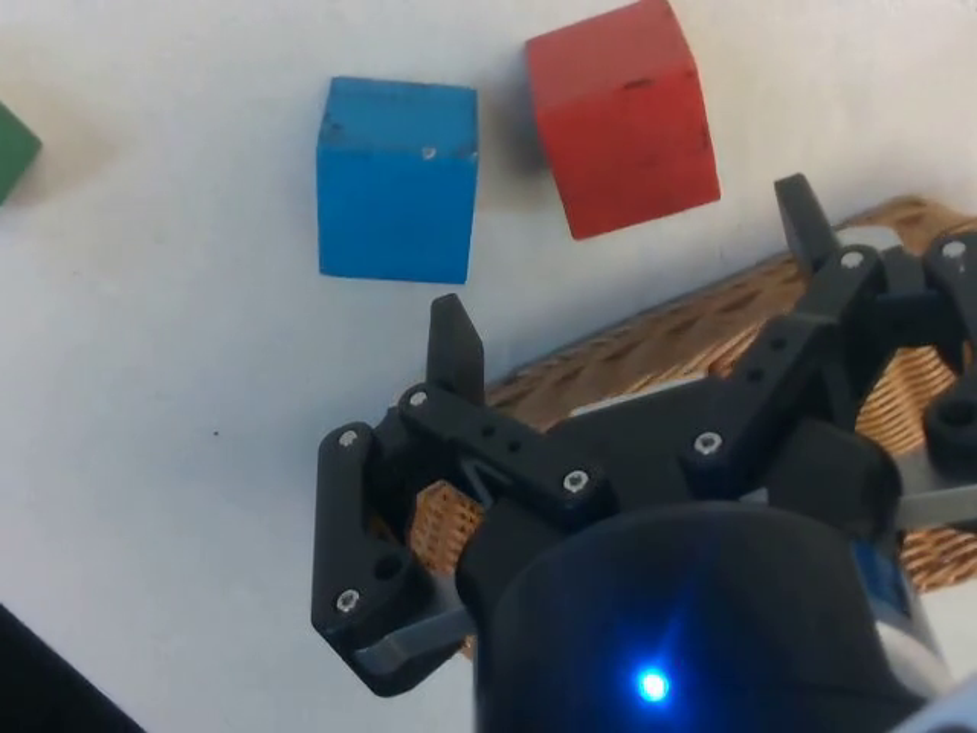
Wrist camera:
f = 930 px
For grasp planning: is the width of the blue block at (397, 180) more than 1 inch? yes
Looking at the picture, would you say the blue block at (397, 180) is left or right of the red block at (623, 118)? left
